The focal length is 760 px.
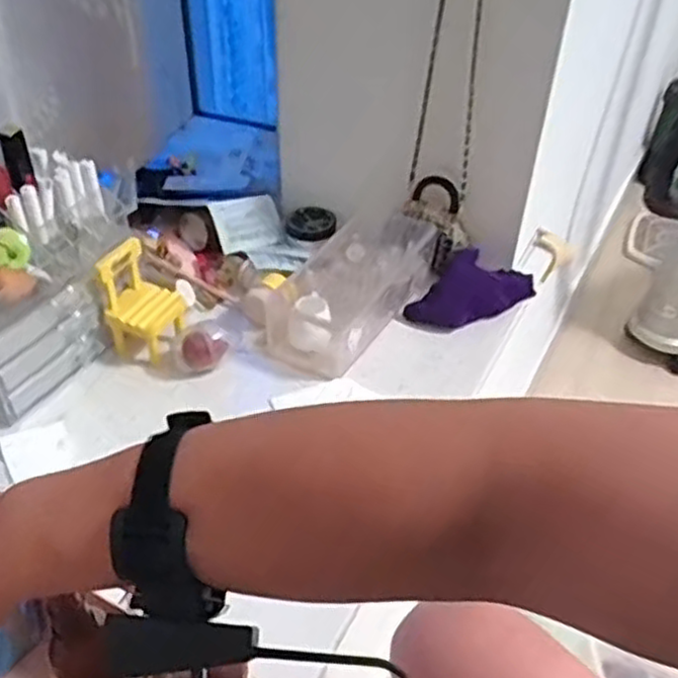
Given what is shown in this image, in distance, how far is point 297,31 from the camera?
100.9 centimetres

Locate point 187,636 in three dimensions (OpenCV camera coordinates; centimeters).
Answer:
(-6.9, 13.6, 32.7)

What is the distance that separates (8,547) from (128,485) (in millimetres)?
70

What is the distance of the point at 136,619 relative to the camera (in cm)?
32.8

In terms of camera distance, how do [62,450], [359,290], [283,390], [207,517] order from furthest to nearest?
[359,290] > [283,390] > [62,450] > [207,517]

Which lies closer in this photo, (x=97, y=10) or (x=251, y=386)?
(x=251, y=386)

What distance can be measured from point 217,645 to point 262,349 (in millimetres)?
519

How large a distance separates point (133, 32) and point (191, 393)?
19.33 inches

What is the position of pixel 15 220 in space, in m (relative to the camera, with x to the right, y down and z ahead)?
(-0.318, -0.115, 0.732)

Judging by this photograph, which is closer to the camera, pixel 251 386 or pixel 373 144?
pixel 251 386

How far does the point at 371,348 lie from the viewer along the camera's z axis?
838 millimetres

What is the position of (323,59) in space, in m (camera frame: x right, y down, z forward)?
(-0.024, -0.337, 0.981)

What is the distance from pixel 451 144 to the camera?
0.895 metres

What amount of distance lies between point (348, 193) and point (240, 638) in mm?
755

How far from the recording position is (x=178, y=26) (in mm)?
1200

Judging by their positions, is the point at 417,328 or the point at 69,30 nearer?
the point at 417,328

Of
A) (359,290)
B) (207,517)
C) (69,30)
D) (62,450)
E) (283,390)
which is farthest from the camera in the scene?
(69,30)

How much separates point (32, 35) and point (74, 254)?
1.191ft

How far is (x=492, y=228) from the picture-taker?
94.7 cm

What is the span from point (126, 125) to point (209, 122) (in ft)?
0.827

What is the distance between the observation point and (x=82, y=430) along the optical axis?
724mm

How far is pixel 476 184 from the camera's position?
918mm

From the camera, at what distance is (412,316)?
0.890 metres
